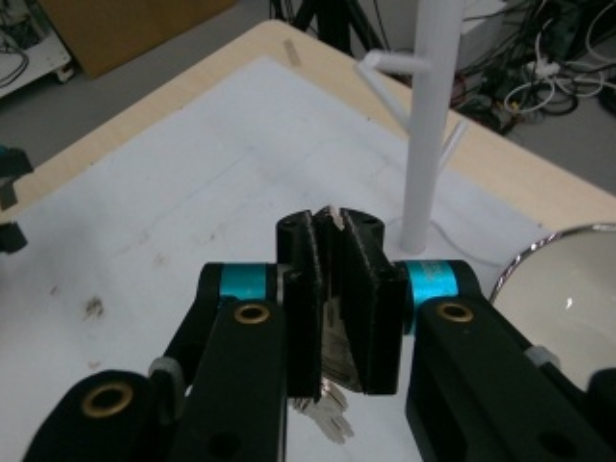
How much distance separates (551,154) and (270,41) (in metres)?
0.98

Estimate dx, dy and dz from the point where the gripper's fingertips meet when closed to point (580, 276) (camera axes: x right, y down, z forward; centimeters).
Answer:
(17.1, 2.2, 16.4)

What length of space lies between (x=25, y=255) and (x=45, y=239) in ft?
0.08

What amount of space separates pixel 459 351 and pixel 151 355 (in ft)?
1.10

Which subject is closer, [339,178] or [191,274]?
[191,274]

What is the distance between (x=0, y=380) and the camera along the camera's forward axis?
0.35 metres

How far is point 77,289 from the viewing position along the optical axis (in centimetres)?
39.3

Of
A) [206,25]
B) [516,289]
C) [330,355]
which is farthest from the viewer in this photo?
[206,25]

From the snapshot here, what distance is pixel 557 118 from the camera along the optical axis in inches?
51.55

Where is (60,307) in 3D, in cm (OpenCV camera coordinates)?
(-23.7, 7.3, 38.5)

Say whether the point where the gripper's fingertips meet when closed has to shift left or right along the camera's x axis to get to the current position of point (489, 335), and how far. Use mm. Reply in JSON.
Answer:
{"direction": "right", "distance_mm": 26}

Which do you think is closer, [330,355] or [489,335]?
[489,335]

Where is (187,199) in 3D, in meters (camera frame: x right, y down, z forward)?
(-0.128, -0.034, 0.438)

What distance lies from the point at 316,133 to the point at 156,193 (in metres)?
0.19

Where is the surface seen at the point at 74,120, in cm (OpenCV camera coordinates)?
(-97.4, -46.1, 167.7)

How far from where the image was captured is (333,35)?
143.5cm

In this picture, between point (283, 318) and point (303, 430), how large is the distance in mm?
266

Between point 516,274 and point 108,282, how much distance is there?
34.6cm

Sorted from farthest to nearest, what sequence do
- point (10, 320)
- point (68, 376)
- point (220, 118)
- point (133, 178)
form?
point (220, 118) > point (133, 178) > point (10, 320) > point (68, 376)

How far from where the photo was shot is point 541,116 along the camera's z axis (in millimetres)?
1321

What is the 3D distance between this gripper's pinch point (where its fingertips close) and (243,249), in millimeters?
288

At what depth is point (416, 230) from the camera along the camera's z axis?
12.84 inches

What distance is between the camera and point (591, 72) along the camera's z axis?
1342 mm

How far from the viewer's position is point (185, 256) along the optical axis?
397 mm

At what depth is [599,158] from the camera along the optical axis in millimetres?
1215

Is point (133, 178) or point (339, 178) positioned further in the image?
point (133, 178)

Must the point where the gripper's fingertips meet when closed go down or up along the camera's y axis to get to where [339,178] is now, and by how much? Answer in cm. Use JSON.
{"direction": "up", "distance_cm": 6.0}
